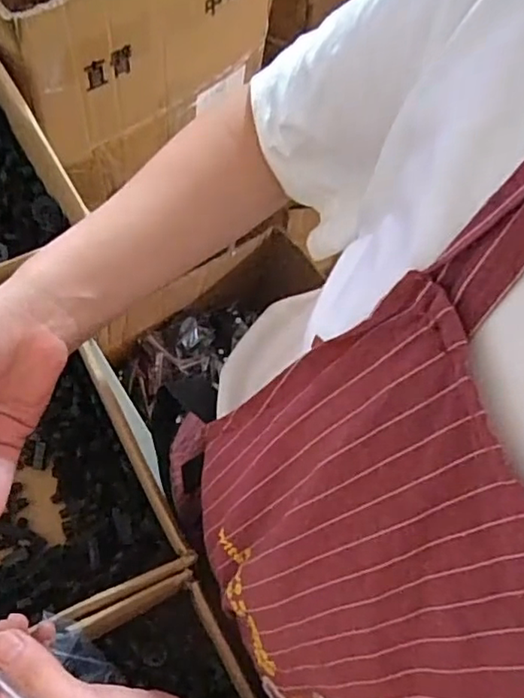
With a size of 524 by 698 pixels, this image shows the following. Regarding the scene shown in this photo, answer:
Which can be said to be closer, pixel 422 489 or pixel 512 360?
pixel 512 360

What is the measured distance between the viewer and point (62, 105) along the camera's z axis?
59.0cm

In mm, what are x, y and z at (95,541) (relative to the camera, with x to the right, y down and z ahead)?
(-137, 159, 441)

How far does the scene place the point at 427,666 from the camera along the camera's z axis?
22.7 cm

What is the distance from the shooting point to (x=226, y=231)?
406 mm

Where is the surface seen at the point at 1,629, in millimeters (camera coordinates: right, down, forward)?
(-138, 150, 269)

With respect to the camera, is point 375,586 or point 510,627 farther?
point 375,586

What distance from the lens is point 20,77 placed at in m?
0.547

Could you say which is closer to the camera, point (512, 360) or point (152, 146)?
point (512, 360)

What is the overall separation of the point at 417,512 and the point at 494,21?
15.5 cm

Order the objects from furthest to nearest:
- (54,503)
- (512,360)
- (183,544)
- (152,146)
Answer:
1. (152,146)
2. (54,503)
3. (183,544)
4. (512,360)

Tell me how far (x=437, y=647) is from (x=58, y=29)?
1.832ft

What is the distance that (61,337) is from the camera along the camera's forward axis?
0.328 m

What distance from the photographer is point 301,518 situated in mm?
241

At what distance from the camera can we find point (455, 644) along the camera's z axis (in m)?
0.216

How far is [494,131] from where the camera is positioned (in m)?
0.204

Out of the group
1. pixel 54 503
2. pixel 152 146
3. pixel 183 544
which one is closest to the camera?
pixel 183 544

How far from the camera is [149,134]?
0.708 m

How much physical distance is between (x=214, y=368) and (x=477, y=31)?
3.048 feet

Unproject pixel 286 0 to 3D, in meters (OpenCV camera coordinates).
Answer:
(0.013, -0.462, 0.904)

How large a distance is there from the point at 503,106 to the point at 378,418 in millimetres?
100

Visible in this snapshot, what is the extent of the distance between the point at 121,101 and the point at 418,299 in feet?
1.757

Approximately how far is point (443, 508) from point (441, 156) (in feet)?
0.385
